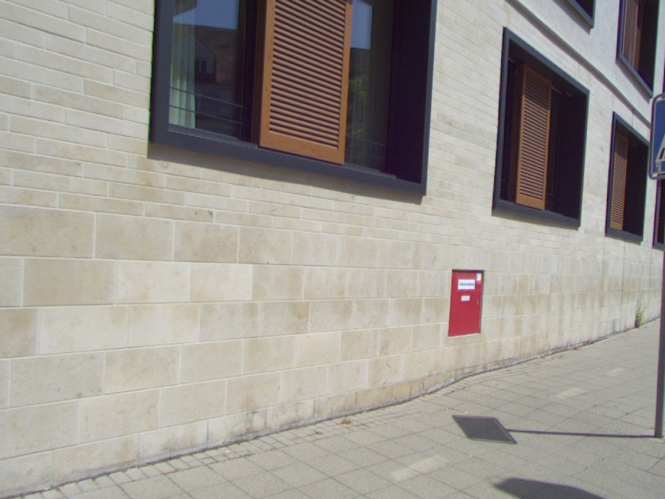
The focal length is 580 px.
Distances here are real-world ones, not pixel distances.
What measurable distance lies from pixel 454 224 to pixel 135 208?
370 centimetres

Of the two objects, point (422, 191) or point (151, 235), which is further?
point (422, 191)

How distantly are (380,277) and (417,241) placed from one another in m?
0.65

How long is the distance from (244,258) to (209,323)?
529 mm

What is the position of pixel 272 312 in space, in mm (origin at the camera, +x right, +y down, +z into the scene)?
(-466, 473, 4509)

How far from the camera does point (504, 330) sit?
7.35m

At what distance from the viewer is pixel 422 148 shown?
583 cm

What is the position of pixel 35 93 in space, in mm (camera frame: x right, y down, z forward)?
(-1627, -823, 3228)

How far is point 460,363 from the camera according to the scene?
21.5 ft

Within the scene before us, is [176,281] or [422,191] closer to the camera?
[176,281]

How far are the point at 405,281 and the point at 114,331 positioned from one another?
9.82ft

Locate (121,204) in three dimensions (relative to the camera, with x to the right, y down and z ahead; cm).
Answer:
(-130, -26, 361)

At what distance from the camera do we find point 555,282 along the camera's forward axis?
853cm

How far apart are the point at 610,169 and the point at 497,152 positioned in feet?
11.1

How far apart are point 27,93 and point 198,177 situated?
1.15 m

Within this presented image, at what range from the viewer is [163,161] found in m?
3.80

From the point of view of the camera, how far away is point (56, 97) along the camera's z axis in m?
3.30

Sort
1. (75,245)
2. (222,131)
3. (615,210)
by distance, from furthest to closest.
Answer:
(615,210) > (222,131) > (75,245)

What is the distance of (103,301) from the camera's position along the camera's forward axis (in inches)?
140

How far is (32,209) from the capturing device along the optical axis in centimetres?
324

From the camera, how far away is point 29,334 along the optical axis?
3.23m

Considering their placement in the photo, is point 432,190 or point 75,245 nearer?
point 75,245

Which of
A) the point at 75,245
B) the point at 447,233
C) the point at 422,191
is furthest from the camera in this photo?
the point at 447,233
